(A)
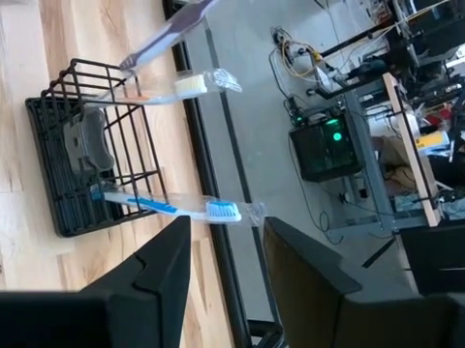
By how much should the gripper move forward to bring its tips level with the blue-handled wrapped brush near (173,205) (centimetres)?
Roughly 17.4 cm

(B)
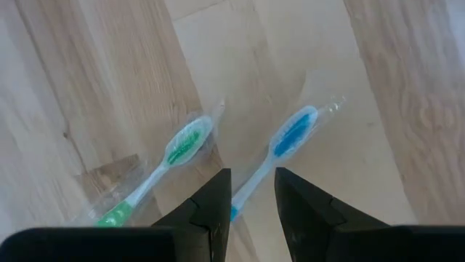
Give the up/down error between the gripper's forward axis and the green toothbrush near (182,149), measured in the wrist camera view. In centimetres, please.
0.6 cm up

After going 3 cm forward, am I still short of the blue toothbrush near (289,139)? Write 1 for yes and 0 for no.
0

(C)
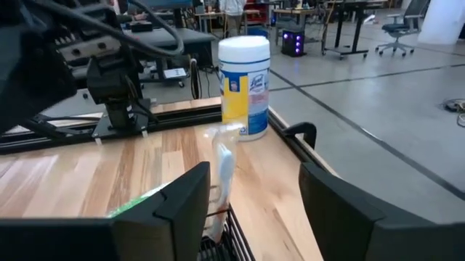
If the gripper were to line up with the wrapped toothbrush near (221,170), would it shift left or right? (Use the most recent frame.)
Left

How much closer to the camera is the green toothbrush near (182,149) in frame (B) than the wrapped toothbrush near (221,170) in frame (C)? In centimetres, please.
6.9 cm

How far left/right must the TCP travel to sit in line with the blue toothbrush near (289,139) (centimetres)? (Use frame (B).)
1.8 cm to the right

